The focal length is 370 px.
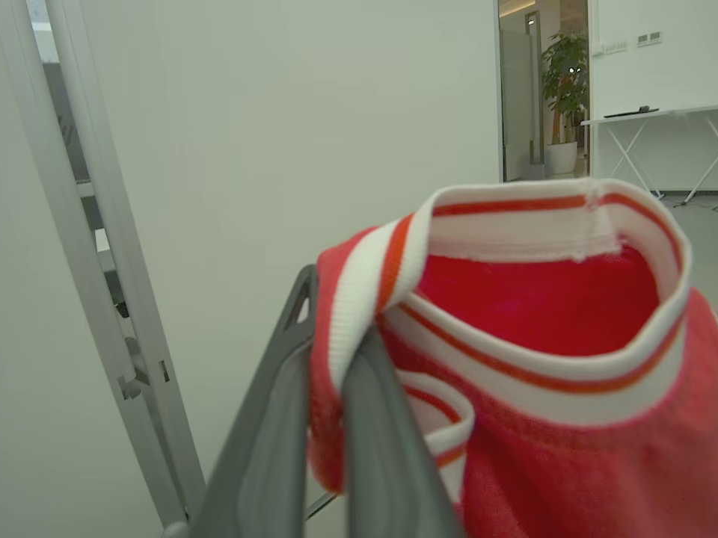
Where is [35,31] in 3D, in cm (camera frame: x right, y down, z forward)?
(-34.3, -25.6, 32.7)

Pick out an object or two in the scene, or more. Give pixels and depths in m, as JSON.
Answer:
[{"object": "slanted metal post", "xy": [70, 224], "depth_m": 0.389}]

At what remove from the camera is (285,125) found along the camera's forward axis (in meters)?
0.570

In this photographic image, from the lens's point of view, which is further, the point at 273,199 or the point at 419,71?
the point at 419,71

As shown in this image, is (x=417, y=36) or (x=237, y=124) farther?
(x=417, y=36)

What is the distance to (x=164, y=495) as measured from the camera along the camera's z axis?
0.514 meters

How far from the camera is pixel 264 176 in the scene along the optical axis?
1.834 feet

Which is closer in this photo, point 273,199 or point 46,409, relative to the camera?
point 46,409

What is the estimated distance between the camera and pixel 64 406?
408 millimetres

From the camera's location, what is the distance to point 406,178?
2.607ft

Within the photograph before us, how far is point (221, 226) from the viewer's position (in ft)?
1.710

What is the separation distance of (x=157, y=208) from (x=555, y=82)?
161.18 inches

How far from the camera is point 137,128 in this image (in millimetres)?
422

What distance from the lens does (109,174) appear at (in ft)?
1.339

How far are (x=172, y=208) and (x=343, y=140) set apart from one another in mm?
333

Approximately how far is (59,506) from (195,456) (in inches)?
7.15

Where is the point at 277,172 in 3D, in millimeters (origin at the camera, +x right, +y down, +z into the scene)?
(-132, -156, 574)

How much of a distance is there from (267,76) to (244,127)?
0.297 feet
